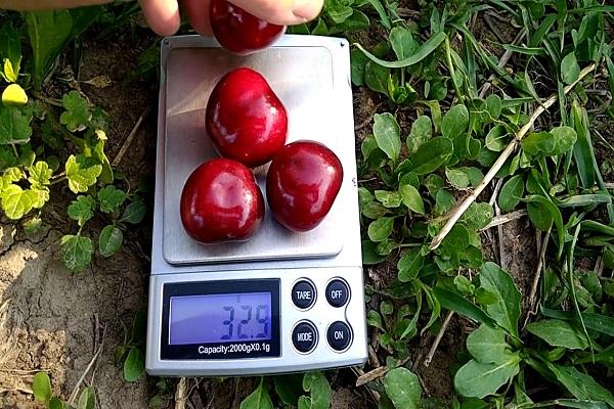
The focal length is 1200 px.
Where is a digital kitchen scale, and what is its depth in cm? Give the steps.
Pixel: (277, 262)
Opposite edges: (253, 372), (259, 53)
Span in the image = √((259 − 253)² + (372 − 53)²) = 319 px
Actual span ≈ 12.4 cm
Depth = focal length × actual span ÷ span in the image = 1200 × 12.4 ÷ 319 = 46.6 cm
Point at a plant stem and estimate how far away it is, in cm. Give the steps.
Pixel: (501, 162)
Opposite edges: (430, 247), (591, 63)
Span in the image = √((591 − 430)² + (247 − 63)²) = 244 px
Actual span ≈ 10.0 cm
Depth = focal length × actual span ÷ span in the image = 1200 × 10.0 ÷ 244 = 49.2 cm
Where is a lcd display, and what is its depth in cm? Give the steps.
Pixel: (220, 318)
Opposite edges: (170, 321), (270, 315)
Span in the image = √((270 − 170)² + (321 − 315)²) = 100 px
Actual span ≈ 3.8 cm
Depth = focal length × actual span ÷ span in the image = 1200 × 3.8 ÷ 100 = 45.6 cm
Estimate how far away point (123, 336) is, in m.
0.476
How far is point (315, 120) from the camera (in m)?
0.488
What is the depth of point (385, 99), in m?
0.525
